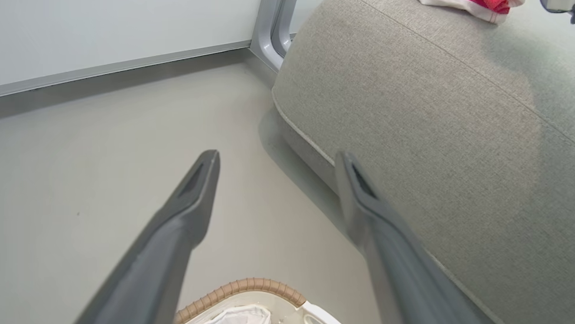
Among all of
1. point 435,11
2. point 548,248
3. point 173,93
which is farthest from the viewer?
point 173,93

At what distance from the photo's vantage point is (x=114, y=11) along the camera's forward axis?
414 millimetres

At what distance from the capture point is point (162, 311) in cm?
6.2

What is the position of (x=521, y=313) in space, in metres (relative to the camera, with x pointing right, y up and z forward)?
(0.278, -0.179, 0.351)

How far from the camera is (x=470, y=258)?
1.199 feet

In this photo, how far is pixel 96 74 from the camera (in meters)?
0.47

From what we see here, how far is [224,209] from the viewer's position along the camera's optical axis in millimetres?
468

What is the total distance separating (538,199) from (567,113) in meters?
0.09

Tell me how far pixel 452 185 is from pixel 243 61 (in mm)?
585

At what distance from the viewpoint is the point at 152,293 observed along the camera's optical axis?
2.39 inches

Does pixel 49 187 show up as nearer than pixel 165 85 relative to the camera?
Yes

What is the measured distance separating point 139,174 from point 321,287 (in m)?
0.34

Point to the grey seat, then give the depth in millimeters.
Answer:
(451, 148), 331 millimeters

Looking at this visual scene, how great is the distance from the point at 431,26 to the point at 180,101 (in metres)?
0.47

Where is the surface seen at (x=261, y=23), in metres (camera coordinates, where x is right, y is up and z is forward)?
(-0.061, 0.325, 0.645)

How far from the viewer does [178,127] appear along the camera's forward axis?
0.54 meters

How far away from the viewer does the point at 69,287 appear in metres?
0.33

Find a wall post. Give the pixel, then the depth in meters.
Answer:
(280,1), 0.652 meters

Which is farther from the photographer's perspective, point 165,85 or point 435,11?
point 165,85
